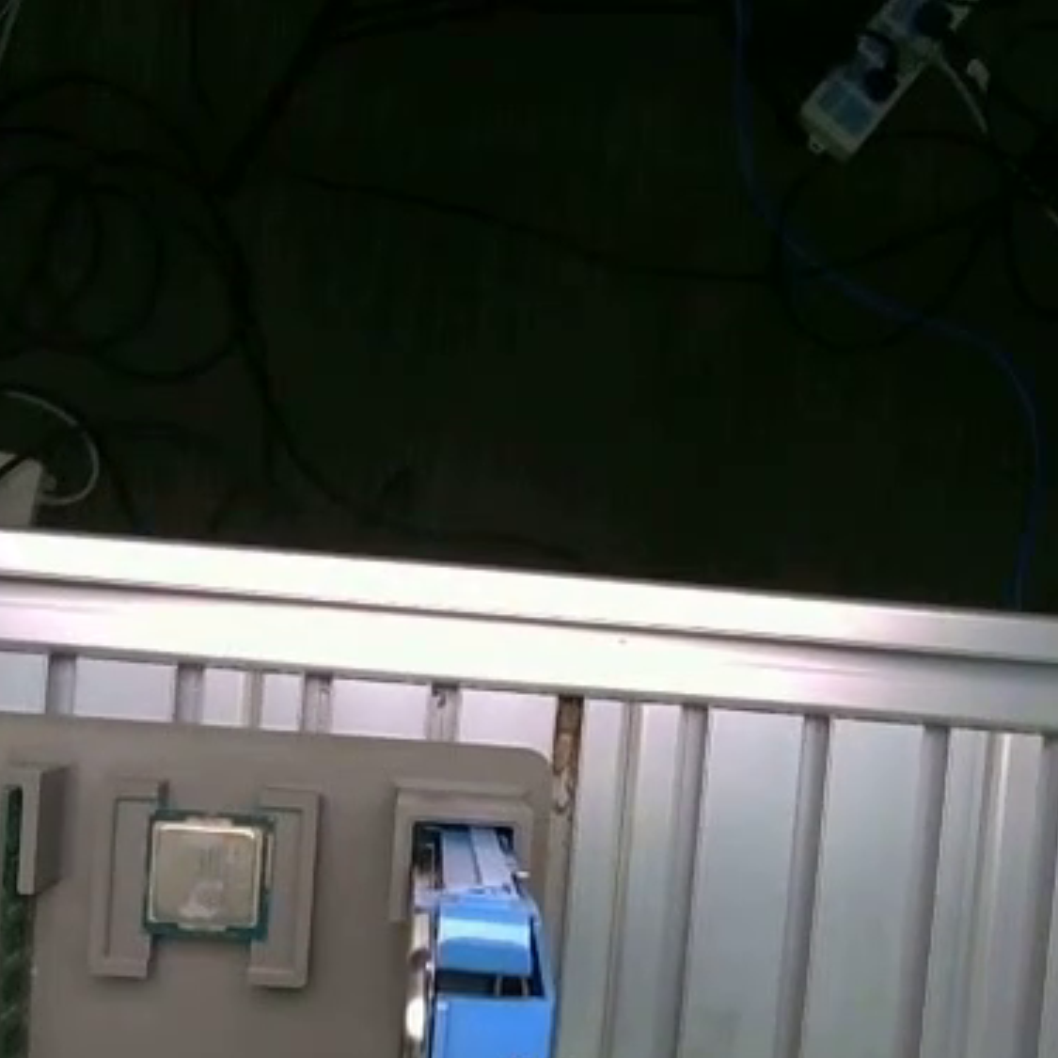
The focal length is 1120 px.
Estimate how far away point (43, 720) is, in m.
0.34
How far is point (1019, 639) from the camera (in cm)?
36.1
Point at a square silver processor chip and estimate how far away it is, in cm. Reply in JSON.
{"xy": [207, 859], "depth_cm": 33.0}
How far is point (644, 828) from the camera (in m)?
0.36
